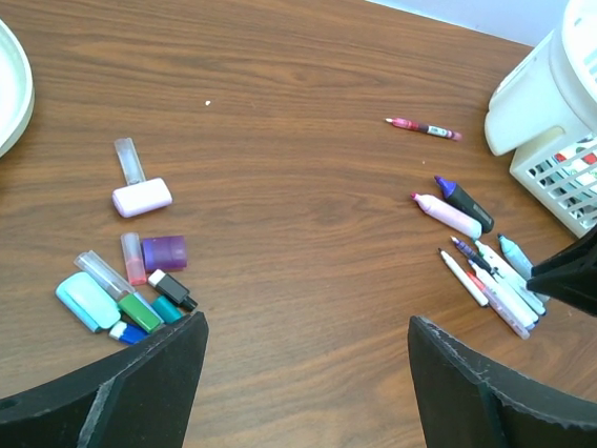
Give me a length estimate for the blue cap at pixel column 82, row 294.
A) 44 mm B) 5 mm C) 10 mm D) 21 mm

A

Checking: how far is the slim white pen at pixel column 521, row 314 from my camera right now?
A) 1609 mm B) 477 mm C) 876 mm

B

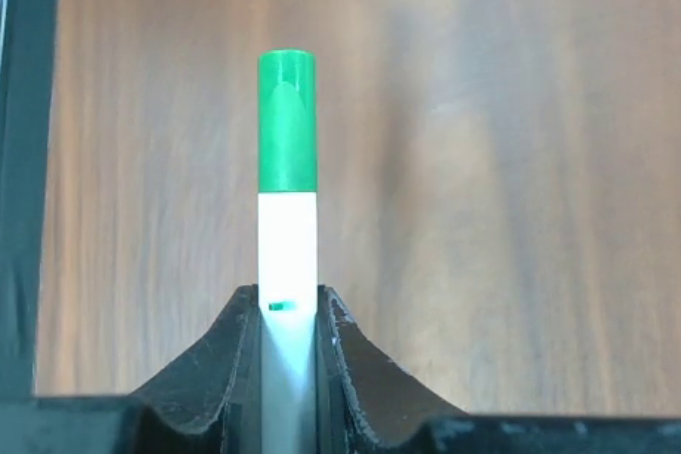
Give me a length estimate for the green cap at pixel column 285, row 70. No need to be exact.

30 mm

Checking: how far is the green cap at pixel column 285, row 70 from my camera right now?
A) 123 mm B) 178 mm

A

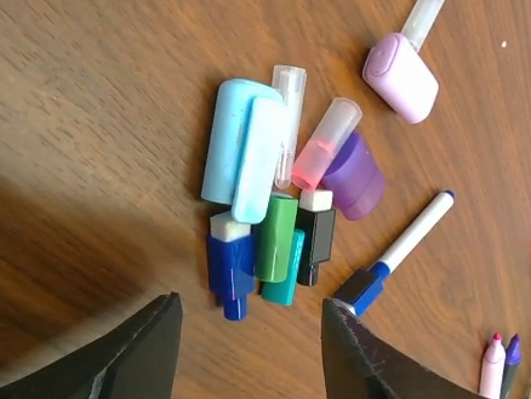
Checking: how far is the green cap at pixel column 274, row 245 from my camera right now?
A) 342 mm B) 166 mm C) 80 mm D) 706 mm

B

